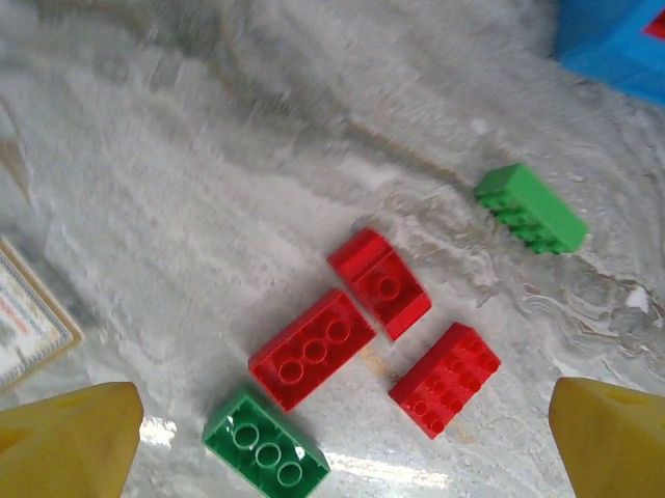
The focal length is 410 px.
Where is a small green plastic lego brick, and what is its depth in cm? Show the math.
Pixel: (247, 433)
Endpoints: (244, 475), (289, 422)
Size in the image = sqrt((289 - 244)^2 + (475 - 422)^2) = 70 px
Real size ≈ 3.5 cm
Distance = focal length * real size / size in the image = 410 * 3.5 / 70 = 20.5 cm
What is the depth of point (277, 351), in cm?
21.6
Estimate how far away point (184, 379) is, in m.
0.22
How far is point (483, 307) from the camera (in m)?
0.27
